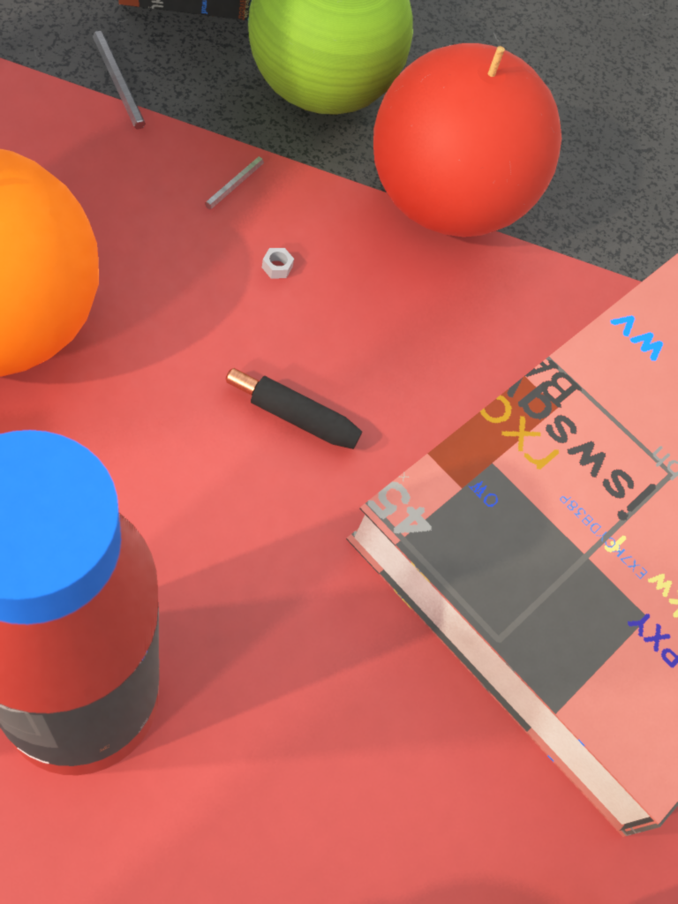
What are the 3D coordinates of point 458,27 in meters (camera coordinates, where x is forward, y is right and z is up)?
(0.424, 0.052, 0.185)

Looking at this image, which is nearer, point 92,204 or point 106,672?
point 106,672

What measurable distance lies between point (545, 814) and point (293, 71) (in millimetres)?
263

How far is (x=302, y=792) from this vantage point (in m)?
0.268

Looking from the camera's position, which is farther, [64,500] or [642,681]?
[642,681]

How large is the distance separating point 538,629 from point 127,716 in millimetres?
116

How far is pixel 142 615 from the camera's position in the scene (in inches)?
7.42

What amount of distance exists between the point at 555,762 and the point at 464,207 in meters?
0.181

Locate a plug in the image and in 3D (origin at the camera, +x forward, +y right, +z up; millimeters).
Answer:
[297, 409], at (312, -13, 14)

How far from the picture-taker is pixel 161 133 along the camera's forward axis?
0.368m

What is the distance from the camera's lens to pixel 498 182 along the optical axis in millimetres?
325

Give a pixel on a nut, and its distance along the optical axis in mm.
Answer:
(280, 257), 348 mm

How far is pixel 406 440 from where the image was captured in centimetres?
32.4

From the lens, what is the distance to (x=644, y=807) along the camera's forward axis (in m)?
0.256

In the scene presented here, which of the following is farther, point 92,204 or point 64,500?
point 92,204

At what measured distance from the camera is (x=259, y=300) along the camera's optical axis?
1.117 feet

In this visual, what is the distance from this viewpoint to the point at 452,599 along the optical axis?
0.274 m

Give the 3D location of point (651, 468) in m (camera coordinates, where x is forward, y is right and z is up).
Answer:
(0.305, 0.098, -0.005)

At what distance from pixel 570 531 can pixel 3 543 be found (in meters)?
0.183
